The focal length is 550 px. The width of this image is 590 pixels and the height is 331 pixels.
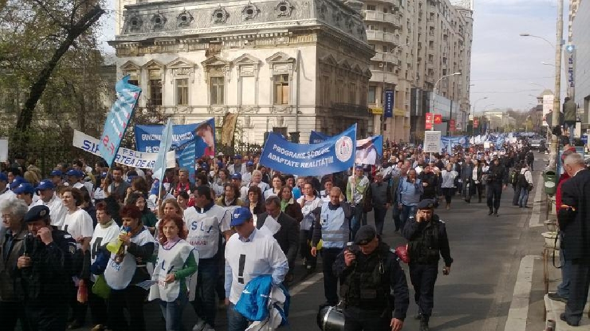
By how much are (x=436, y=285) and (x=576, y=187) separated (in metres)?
3.45

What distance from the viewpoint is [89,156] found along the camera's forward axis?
69.2ft

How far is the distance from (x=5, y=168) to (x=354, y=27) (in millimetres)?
37404

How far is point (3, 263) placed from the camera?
4836 mm

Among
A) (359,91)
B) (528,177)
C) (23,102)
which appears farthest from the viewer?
(359,91)

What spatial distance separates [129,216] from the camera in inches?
221

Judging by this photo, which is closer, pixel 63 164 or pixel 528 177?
pixel 63 164

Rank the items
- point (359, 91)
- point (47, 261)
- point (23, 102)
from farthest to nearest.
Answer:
point (359, 91) → point (23, 102) → point (47, 261)

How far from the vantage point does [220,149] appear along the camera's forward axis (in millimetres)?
27703

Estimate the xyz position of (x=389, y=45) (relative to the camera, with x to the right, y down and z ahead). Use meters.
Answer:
(11.21, -14.26, 65.38)

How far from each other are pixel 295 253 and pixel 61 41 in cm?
1642

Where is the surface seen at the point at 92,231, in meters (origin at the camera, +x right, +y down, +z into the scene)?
(-2.37, 0.78, 6.47)

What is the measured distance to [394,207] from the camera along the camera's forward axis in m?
14.1

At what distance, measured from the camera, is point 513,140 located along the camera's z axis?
50.4 meters

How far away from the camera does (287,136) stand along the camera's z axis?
134 ft

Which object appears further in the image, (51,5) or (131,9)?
(131,9)

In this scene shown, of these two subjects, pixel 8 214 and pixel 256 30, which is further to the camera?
pixel 256 30

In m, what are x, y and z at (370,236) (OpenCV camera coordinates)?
(0.62, 0.59, 4.55)

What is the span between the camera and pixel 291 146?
11266mm

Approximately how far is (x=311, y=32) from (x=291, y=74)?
11.0ft

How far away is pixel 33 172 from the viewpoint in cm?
1116

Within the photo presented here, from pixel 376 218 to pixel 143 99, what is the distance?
115 ft

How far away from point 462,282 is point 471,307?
1.35 meters
